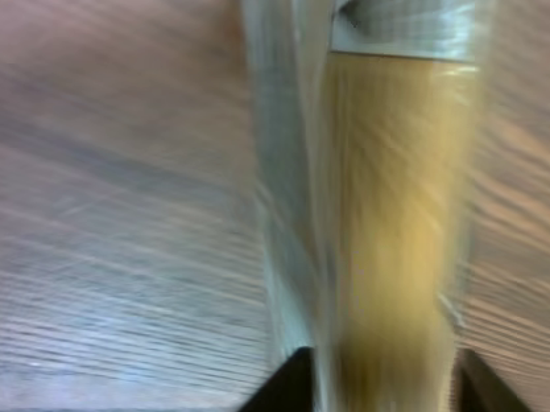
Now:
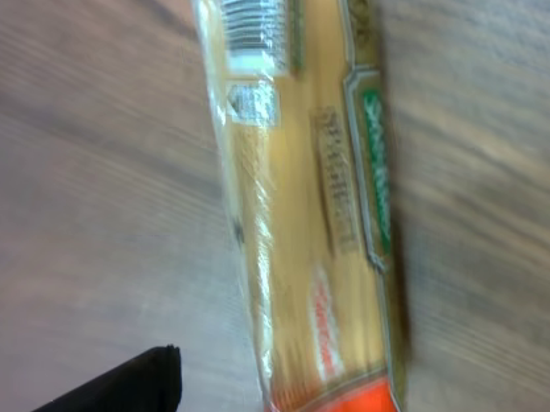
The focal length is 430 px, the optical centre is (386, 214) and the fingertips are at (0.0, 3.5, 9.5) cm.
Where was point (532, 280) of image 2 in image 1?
[508, 246]
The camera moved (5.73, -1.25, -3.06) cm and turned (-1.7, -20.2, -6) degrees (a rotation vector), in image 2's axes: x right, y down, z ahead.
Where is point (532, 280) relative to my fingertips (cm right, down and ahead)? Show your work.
In image 1: (508, 246)
Lens distortion: small
Without the rotation = (508, 246) rotated by (1.7, 20.2, 6) degrees = (693, 262)
Shift in x = 693 − 532 = 161 px
Pixels from centre = 693 − 386 = 307 px
Depth = (focal length × move right − pixels from centre × move ahead) / shift = (430 × 5.73 − 307 × (-3.06)) / 161 = (2463.9 − (-939.42)) / 161 = 3403.32 / 161 = 21.1 cm
Right of the camera = (x − centre x) × depth / focal length = (532 − 386) × 21.1 / 430 = 7.2 cm
Down from the camera = (y − centre y) × depth / focal length = (280 − 214) × 21.1 / 430 = 3.2 cm
From the fingertips = (right, down, depth) − fingertips = (7.2, 3.2, 21.1) − (0.0, 3.5, 9.5) = (7.2, -0.3, 11.6) cm
Between the fingers? no
